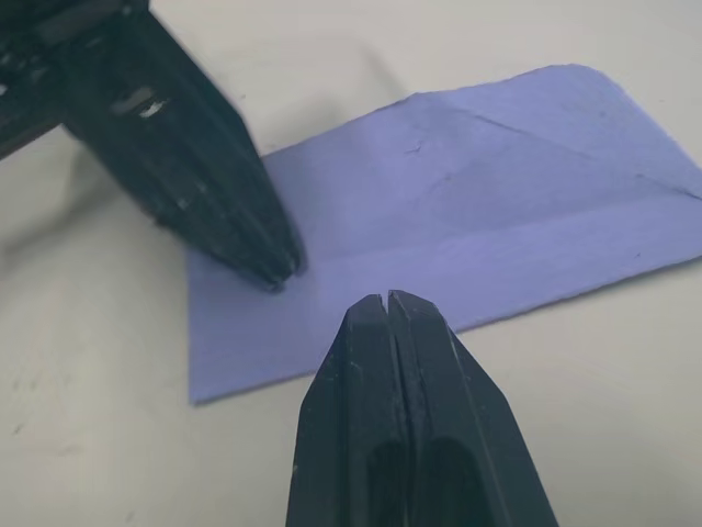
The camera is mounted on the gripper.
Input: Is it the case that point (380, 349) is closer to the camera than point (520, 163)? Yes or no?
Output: Yes
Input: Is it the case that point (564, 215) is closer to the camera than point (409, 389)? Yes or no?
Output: No
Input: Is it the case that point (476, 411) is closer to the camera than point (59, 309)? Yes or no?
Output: Yes
